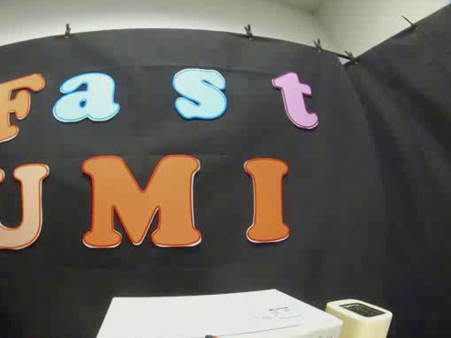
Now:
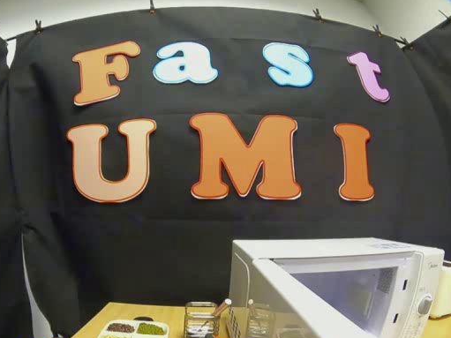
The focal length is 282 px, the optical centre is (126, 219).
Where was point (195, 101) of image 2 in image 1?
[92, 141]
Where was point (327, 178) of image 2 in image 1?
[234, 220]
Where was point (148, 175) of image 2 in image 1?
[41, 223]
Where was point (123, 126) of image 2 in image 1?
[17, 171]
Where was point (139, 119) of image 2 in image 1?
[33, 164]
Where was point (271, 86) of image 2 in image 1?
[176, 121]
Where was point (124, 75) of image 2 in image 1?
[24, 113]
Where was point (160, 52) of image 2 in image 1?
[63, 86]
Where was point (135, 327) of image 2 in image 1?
out of view
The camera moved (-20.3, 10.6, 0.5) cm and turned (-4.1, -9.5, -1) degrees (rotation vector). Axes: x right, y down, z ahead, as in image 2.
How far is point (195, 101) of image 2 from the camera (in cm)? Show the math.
In image 1: (92, 141)
Lens distortion: too large to triangulate
Estimated depth ≈ 89.1 cm
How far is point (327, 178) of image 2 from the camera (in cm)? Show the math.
In image 1: (234, 220)
Lens distortion: too large to triangulate
Estimated depth ≈ 78.2 cm
